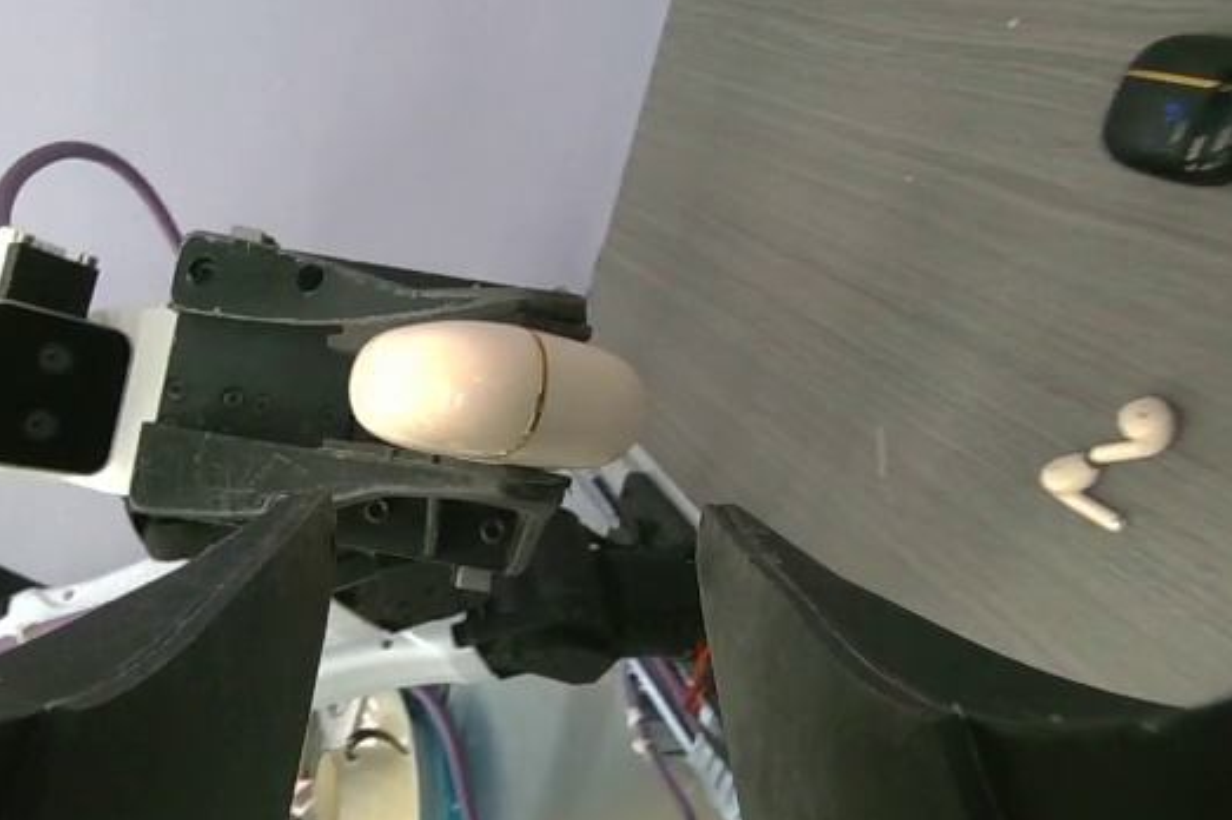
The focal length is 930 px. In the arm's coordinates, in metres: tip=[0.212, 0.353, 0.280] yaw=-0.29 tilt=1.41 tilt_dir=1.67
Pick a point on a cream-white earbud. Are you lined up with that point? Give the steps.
Cream-white earbud: pixel (1068, 477)
Where the gripper would land if lowered straight down: right of the picture
Error right in the picture: about -0.079 m
Error up in the picture: about 0.045 m
Picture right, in the arm's axes = (cos(yaw), sin(yaw)) = (cos(-0.29), sin(-0.29)) = (0.958, -0.286)
Picture up, in the arm's axes = (-sin(yaw), cos(yaw)) = (0.286, 0.958)
Move = error right * picture right + error up * picture up = -0.079 * (0.958, -0.286) + 0.045 * (0.286, 0.958) = (-0.063, 0.066) m
New position = tip + move = (0.212, 0.353) + (-0.063, 0.066) = (0.149, 0.419) m
Length of the move = sqrt((-0.063)^2 + 0.066^2) = 0.091 m
Lined up (within 0.02 m)? 0.091 >= 0.02, so no
